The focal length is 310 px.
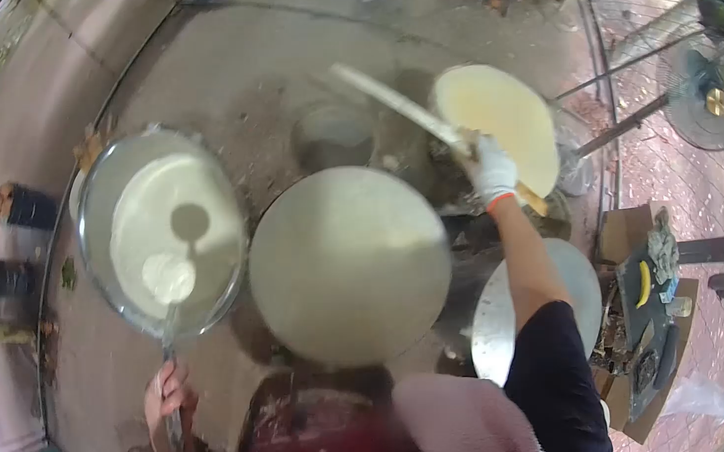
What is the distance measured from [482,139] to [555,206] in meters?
0.702

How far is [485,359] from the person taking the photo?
56.4cm

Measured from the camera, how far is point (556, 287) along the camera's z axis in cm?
34.7

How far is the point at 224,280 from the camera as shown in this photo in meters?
0.726

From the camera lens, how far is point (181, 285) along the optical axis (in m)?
0.410

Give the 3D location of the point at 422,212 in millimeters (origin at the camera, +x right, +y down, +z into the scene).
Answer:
(118, -27, 592)

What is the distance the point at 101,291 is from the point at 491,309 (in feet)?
3.293

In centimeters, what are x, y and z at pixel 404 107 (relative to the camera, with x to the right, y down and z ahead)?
(8.7, -23.7, 57.2)

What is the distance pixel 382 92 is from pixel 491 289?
460 millimetres

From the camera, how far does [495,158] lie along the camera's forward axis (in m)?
0.509

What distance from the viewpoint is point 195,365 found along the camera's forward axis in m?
1.141

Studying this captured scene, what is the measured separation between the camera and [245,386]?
3.954 ft

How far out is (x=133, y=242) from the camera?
25.97 inches

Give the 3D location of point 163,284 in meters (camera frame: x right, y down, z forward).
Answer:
(-0.310, 0.092, 0.398)

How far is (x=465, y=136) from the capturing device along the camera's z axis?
22.54 inches
